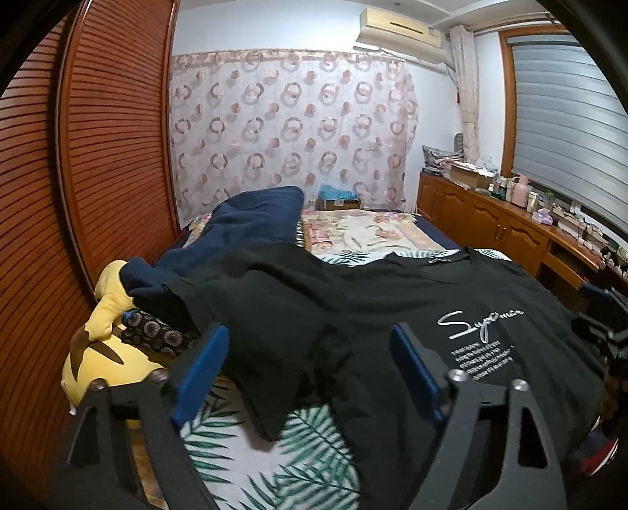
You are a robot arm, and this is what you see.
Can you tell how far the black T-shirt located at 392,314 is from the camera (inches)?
Depth: 11.8 inches.
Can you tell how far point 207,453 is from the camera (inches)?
Depth: 5.7 inches.
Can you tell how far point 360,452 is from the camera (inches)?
Depth: 6.0 inches.
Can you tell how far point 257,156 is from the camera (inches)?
Depth: 74.0 inches.
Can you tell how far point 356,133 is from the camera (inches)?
Depth: 74.1 inches.
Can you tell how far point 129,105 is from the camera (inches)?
Depth: 22.1 inches.
